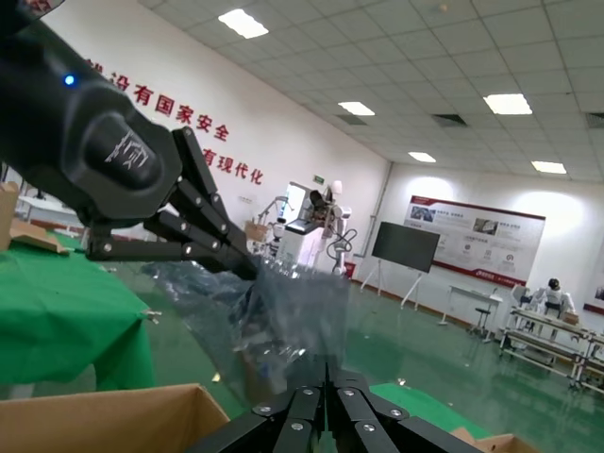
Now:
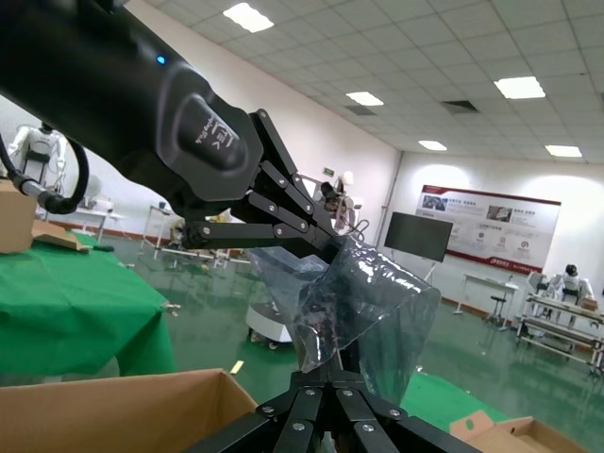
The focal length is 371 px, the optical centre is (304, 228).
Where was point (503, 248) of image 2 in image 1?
[488, 261]
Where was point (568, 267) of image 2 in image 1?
[551, 281]
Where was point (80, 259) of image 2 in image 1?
[60, 261]
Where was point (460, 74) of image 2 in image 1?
[450, 88]
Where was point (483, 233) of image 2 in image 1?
[469, 245]
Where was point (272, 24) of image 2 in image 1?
[267, 31]
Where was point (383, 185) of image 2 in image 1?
[372, 195]
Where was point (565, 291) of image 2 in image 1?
[548, 304]
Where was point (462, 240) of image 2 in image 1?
[449, 251]
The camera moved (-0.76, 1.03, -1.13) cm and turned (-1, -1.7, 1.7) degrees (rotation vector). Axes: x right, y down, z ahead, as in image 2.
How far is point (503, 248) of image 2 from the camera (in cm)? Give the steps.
Same point in image 1: (488, 261)
Lens distortion: small
Corrected for the turn = (488, 261) rotated by (1, 1.7, -1.7) degrees = (502, 249)
Disparity in x = 502 - 503 = -1 px, too small to triangulate
Depth by eye ~ 829.9 cm
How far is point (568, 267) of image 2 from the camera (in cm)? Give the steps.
Same point in image 1: (551, 281)
Lens distortion: small
Corrected for the turn = (551, 281) rotated by (1, 1.7, -1.7) degrees = (568, 268)
Disparity in y = 268 - 267 = 1 px, too small to triangulate
Depth by eye ~ 653.6 cm
